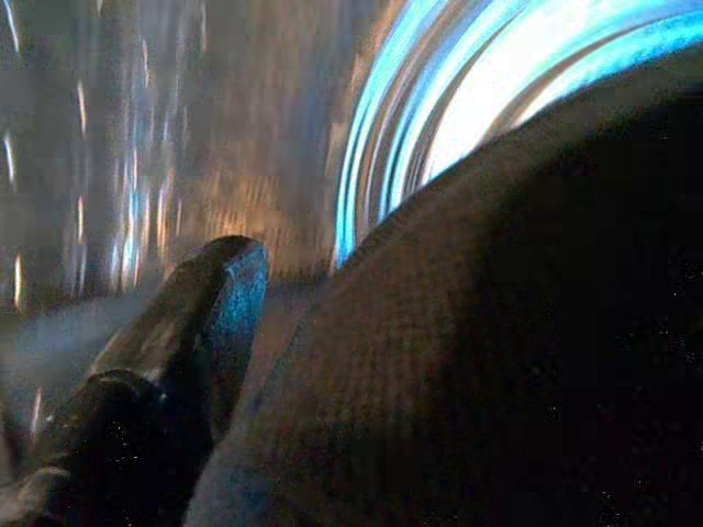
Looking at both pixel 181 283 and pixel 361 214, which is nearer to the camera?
pixel 181 283

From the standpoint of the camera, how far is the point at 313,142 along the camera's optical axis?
457 millimetres

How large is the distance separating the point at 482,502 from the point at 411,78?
17.94 inches

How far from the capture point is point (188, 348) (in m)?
0.06

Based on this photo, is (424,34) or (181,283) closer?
(181,283)

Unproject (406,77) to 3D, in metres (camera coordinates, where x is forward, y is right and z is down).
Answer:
(0.463, 0.058, -0.190)

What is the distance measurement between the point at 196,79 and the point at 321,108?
121mm

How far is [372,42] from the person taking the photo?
0.44 metres

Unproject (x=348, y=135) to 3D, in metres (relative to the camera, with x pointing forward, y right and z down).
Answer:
(0.466, -0.003, -0.129)

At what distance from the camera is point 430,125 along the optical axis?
1.550ft

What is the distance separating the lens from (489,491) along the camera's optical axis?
7.1cm

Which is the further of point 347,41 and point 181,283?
point 347,41

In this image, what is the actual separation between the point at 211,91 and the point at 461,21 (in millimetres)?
249

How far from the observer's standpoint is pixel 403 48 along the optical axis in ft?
1.48

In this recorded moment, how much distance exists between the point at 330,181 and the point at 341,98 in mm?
85

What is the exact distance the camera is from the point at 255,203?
0.45m

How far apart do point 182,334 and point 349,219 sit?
43.0cm

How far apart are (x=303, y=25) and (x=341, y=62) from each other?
0.157 ft

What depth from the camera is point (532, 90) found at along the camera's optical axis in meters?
0.44

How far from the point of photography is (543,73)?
1.433 ft

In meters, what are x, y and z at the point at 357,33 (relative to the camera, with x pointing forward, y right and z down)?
(0.435, 0.006, -0.221)
